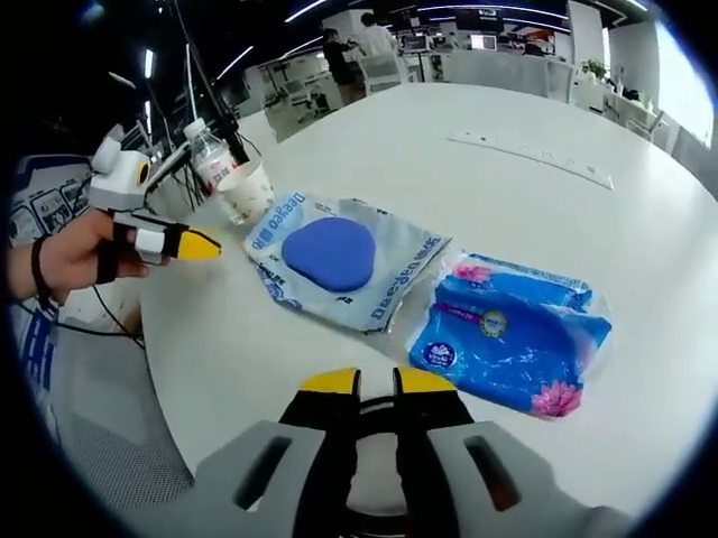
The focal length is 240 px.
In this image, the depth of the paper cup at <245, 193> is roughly 240 mm.
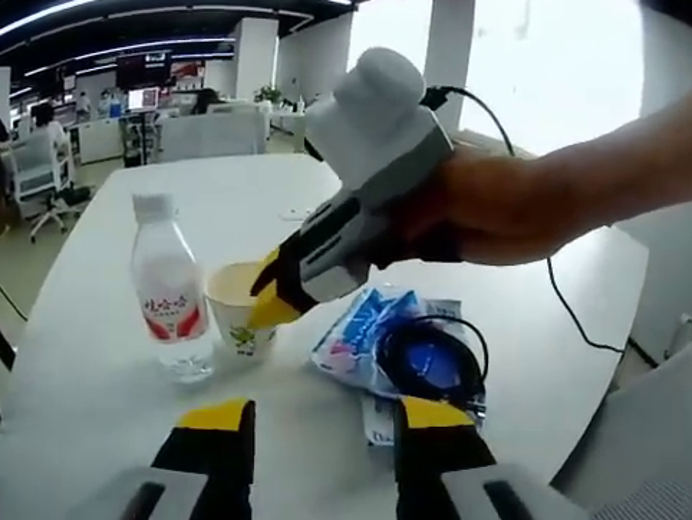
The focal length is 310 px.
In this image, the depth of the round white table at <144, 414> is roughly 191 mm.
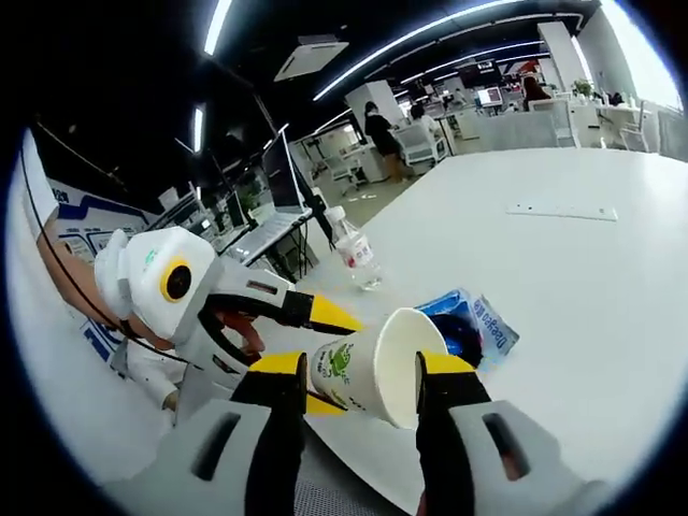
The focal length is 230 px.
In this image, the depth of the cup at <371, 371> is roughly 93 mm.
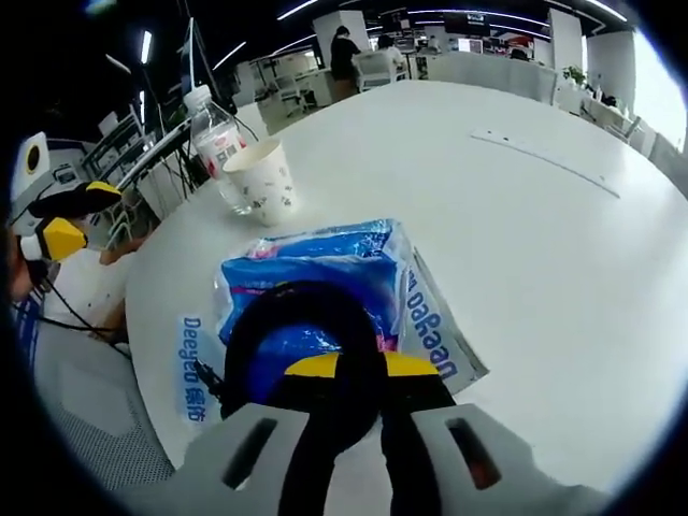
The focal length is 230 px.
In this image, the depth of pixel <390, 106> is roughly 471 mm.
